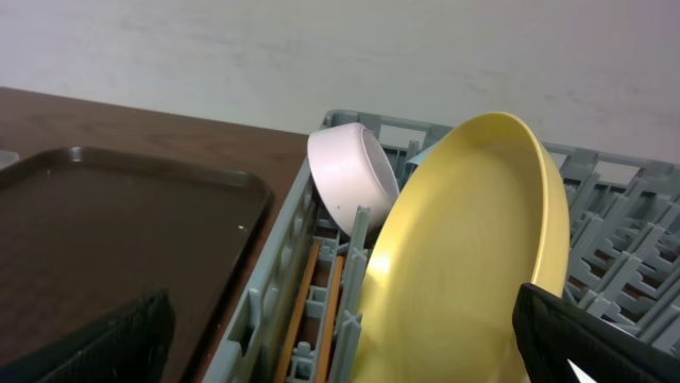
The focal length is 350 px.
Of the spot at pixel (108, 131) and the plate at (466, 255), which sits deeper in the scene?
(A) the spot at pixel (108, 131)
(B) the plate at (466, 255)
(A) the spot at pixel (108, 131)
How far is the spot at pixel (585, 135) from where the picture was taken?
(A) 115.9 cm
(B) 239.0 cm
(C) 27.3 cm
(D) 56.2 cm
(D) 56.2 cm
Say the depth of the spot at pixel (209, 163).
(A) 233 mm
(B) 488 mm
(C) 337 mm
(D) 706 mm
(B) 488 mm
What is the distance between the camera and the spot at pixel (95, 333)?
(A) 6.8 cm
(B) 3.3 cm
(A) 6.8 cm
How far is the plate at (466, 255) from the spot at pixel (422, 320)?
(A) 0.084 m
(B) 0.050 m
(B) 0.050 m
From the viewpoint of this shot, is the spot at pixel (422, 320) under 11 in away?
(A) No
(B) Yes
(B) Yes
